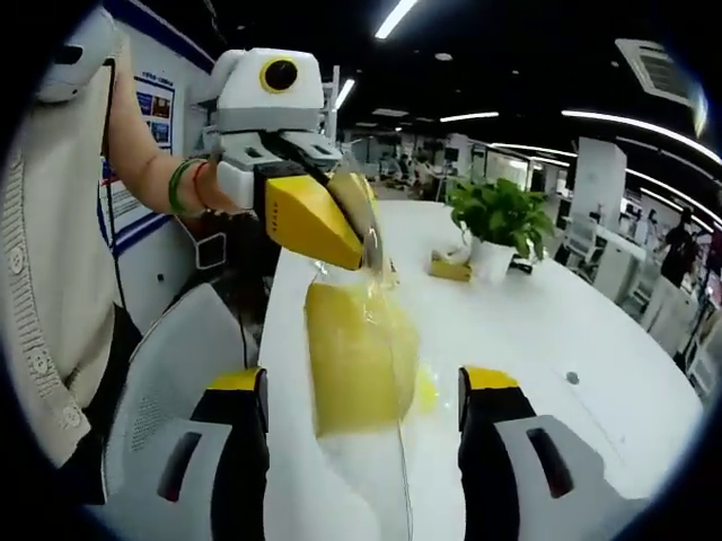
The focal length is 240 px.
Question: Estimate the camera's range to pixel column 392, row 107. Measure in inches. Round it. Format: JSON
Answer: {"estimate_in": 186}

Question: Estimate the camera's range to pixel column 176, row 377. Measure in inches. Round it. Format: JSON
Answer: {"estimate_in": 8}

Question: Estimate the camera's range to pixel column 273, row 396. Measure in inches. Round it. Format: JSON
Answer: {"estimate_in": 13}

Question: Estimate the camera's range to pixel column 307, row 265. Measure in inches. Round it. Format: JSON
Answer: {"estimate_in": 29}

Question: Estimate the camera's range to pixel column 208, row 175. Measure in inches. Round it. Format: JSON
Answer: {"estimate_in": 7}

